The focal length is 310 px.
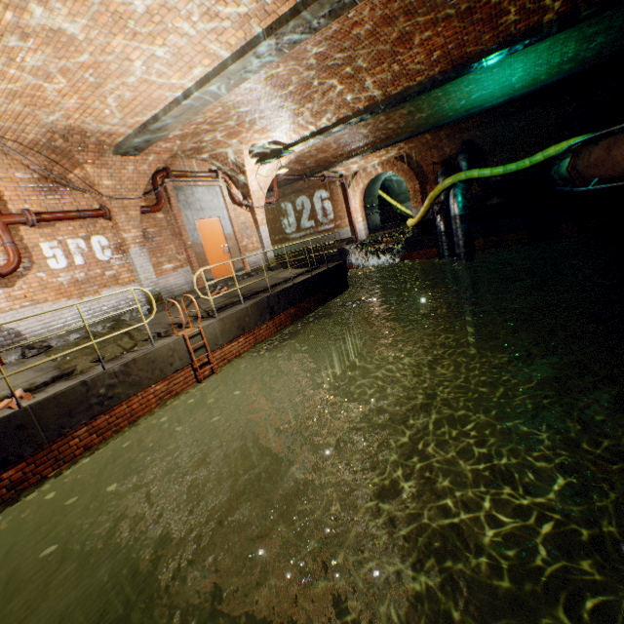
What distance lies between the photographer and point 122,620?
558 centimetres

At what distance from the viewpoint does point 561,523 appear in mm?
6297

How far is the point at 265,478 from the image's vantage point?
27.9 ft

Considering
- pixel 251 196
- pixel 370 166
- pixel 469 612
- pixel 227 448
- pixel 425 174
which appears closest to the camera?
pixel 469 612

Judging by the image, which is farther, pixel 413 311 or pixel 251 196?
pixel 413 311

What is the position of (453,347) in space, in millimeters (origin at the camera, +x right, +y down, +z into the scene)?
(6710, 1683, 14758)

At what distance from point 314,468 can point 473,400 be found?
588cm

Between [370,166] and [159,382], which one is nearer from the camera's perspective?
[159,382]

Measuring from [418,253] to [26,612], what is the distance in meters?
17.4

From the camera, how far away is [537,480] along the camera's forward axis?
7398 mm

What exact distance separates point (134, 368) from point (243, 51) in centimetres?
583

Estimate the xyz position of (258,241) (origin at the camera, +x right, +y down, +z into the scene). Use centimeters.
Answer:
(-217, -289, 1274)

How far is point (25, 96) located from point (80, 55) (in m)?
1.51

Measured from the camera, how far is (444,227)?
1482 centimetres

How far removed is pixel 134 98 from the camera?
5676 millimetres

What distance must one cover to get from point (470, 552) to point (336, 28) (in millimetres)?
9912

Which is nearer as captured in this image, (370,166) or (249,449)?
(249,449)

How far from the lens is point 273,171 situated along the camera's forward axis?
1234 centimetres

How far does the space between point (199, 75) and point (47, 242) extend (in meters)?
5.02

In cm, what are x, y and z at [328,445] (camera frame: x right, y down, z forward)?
(50, 412, 966)

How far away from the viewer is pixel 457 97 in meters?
10.7

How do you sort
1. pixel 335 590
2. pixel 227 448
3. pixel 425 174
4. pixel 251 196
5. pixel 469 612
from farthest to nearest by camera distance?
1. pixel 425 174
2. pixel 251 196
3. pixel 227 448
4. pixel 335 590
5. pixel 469 612

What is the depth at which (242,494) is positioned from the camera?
7.98 metres
